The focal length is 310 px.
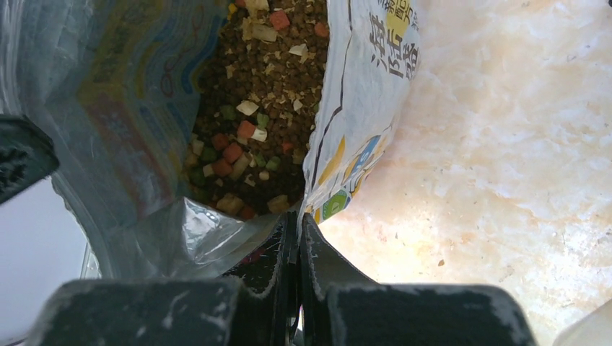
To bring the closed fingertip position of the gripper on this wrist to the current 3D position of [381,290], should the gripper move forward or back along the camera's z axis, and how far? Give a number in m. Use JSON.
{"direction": "back", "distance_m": 0.116}

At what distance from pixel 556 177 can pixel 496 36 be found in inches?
5.79

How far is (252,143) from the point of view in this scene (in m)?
0.28

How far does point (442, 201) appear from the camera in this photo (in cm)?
33.1

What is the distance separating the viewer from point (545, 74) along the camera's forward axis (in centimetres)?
28.6

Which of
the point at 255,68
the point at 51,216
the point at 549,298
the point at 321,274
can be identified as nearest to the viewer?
the point at 321,274

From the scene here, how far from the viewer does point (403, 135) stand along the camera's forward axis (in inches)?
13.75

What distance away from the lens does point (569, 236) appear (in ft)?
0.92

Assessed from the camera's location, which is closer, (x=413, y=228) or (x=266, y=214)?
(x=266, y=214)

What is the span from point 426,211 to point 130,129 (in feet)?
0.95

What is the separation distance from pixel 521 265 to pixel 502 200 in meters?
0.07

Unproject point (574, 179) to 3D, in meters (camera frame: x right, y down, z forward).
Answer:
(0.242, 0.004, 0.278)

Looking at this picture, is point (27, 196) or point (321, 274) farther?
point (27, 196)

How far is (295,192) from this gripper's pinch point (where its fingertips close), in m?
0.14

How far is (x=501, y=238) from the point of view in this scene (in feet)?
1.01

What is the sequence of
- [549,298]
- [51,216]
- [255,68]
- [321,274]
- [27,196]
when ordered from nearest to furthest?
[321,274], [255,68], [549,298], [27,196], [51,216]

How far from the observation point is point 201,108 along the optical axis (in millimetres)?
278

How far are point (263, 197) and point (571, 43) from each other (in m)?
0.31

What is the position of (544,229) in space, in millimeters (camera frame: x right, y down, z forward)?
(223, 51, 289)

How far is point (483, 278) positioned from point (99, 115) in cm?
35.8

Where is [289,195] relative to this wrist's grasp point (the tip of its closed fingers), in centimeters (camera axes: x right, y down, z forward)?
(-1.1, -0.2, 13.5)

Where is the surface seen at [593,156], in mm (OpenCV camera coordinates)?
(253, -16, 271)

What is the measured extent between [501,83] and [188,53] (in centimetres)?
29.1

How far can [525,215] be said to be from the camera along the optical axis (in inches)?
11.66

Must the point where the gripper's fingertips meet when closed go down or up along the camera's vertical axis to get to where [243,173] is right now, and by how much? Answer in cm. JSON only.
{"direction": "up", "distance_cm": 2.2}

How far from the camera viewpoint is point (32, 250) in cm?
58.1
